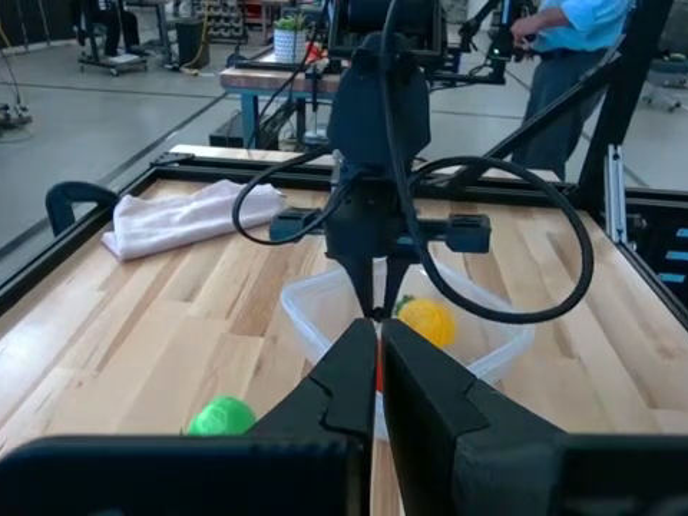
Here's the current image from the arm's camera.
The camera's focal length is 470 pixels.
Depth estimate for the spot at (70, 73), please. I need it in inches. 207.2 in
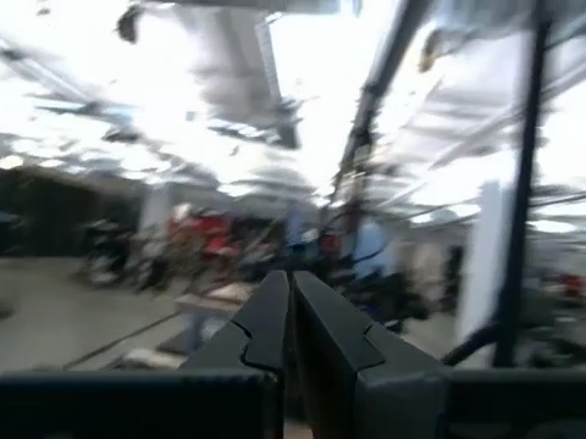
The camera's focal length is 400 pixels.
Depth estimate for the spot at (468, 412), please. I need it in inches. 1.5 in
